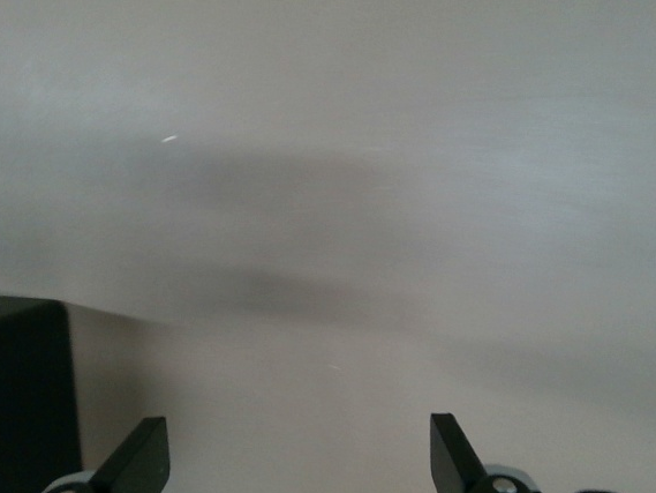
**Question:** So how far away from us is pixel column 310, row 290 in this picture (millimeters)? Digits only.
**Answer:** 315

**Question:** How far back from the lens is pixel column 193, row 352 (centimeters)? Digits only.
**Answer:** 33.5

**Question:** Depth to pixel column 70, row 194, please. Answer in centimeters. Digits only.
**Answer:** 33.0

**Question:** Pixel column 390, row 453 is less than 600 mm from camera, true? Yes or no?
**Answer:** Yes.

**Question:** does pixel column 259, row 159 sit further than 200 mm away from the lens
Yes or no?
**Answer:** Yes.

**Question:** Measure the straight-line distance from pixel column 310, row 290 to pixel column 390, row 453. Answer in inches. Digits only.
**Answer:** 5.3

